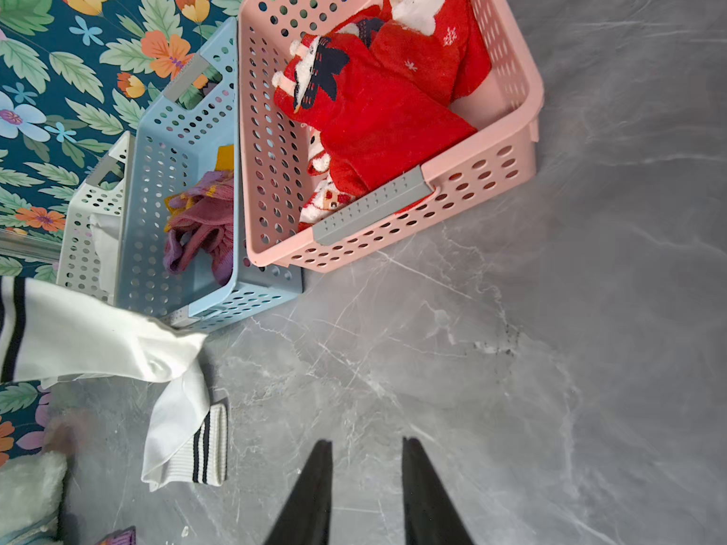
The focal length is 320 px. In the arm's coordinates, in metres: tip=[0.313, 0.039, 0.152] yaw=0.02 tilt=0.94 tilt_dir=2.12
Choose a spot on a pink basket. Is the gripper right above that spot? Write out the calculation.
Pink basket: pixel (477, 181)
Where the gripper would land: (482, 419)
Offset right in the picture ~ 0.021 m
Offset up in the picture ~ 0.138 m
Picture right, in the arm's axes = (cos(yaw), sin(yaw)) = (cos(0.02), sin(0.02)) = (1.000, 0.020)
Picture up, in the arm's axes = (-sin(yaw), cos(yaw)) = (-0.020, 1.000)
Move = offset right * picture right + offset up * picture up = 0.021 * (1.000, 0.020) + 0.138 * (-0.020, 1.000) = (0.018, 0.138) m
Goal = tip + move = (0.313, 0.039) + (0.018, 0.138) = (0.331, 0.177) m
Length of the move = sqrt(0.018**2 + 0.138**2) = 0.139 m
Lined up (within 0.02 m)? 0.139 >= 0.02, so no
